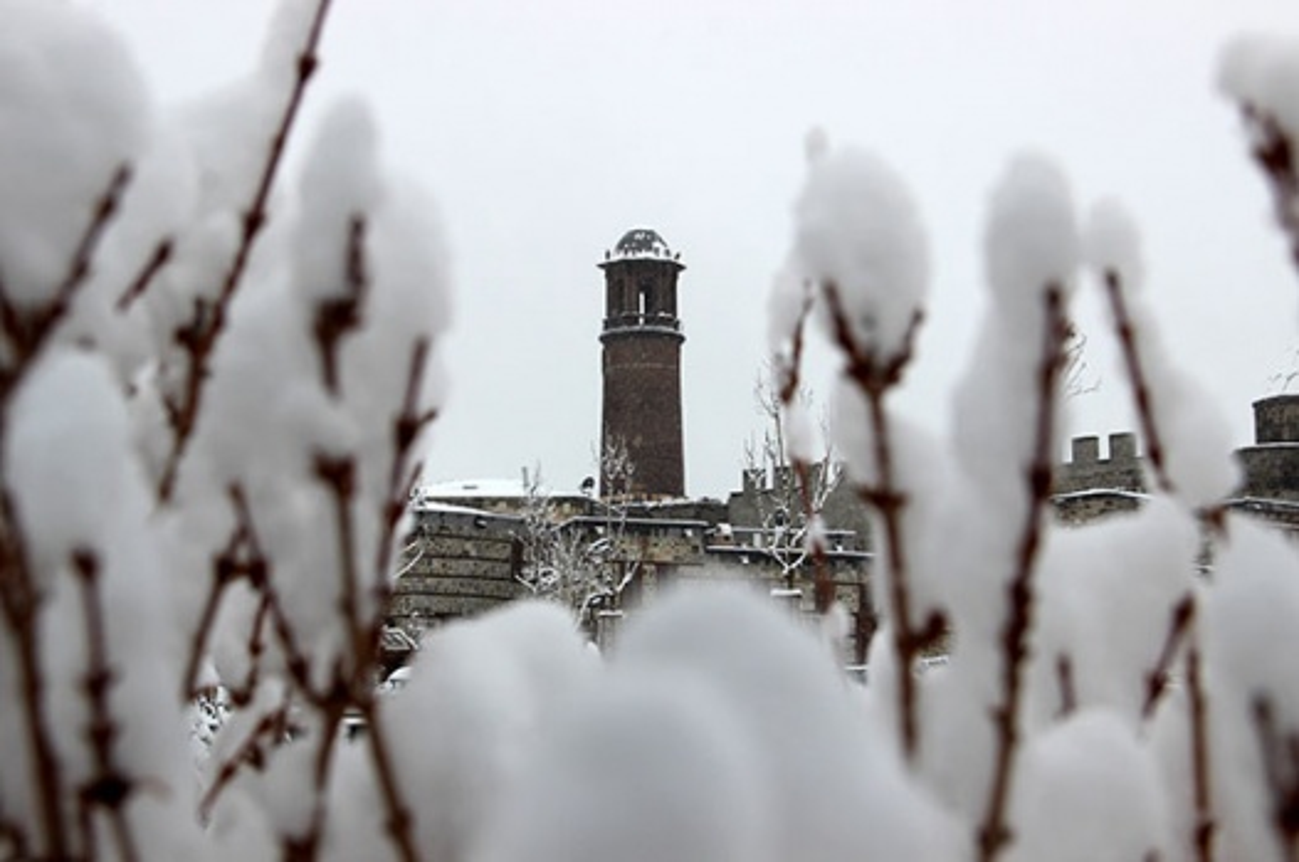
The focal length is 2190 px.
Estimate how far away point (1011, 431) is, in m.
0.760
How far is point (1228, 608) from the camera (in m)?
0.791
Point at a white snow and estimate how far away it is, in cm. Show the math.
Pixel: (863, 245)
Edge pixels: (833, 149), (897, 351)
Span in pixels = √((897 − 833)² + (351 − 149)²) = 212 px
Actual span ≈ 7.6 cm
Distance from the camera = focal length × actual span ÷ span in pixels = 2190 × 7.6 ÷ 212 = 78.5 cm
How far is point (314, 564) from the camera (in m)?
0.785
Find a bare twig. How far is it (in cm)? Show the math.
Pixel: (887, 502)
Edge pixels: (833, 285), (912, 759)
Span in pixels = √((912 − 833)² + (759 − 285)²) = 481 px
Actual span ≈ 16.9 cm
Distance from the camera = focal length × actual span ÷ span in pixels = 2190 × 16.9 ÷ 481 = 76.9 cm
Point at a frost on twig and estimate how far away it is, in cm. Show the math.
Pixel: (870, 347)
Edge pixels: (845, 149), (914, 752)
Span in pixels = √((914 − 845)² + (752 − 149)²) = 607 px
Actual span ≈ 21.7 cm
Distance from the camera = focal length × actual span ÷ span in pixels = 2190 × 21.7 ÷ 607 = 78.3 cm
